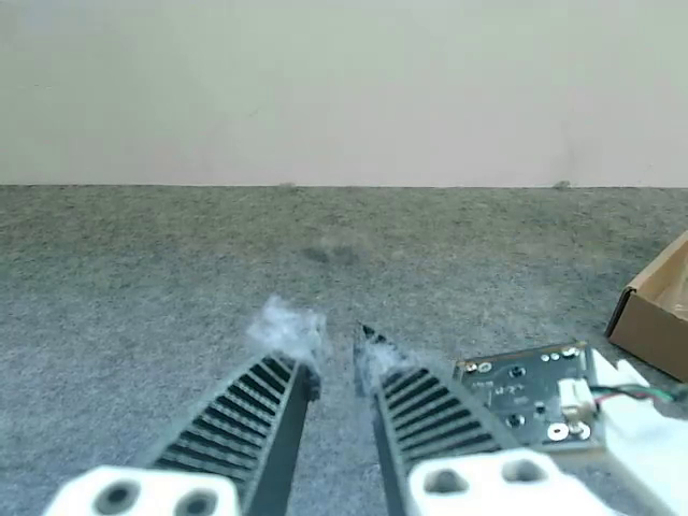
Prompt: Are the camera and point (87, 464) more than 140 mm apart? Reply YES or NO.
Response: YES

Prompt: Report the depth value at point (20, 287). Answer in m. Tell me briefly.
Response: Measured from the camera, point (20, 287) is 0.317 m away.

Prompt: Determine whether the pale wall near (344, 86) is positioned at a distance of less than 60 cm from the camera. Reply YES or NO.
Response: YES

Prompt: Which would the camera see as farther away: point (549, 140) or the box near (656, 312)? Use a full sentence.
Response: When point (549, 140) and the box near (656, 312) are compared by camera distance, the farther is point (549, 140).

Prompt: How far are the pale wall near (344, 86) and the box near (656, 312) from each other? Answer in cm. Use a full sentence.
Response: The distance of the pale wall near (344, 86) from the box near (656, 312) is about 28.2 cm.

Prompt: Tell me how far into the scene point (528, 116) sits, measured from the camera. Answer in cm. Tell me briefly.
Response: Looking through the camera, point (528, 116) is about 43.4 cm away.

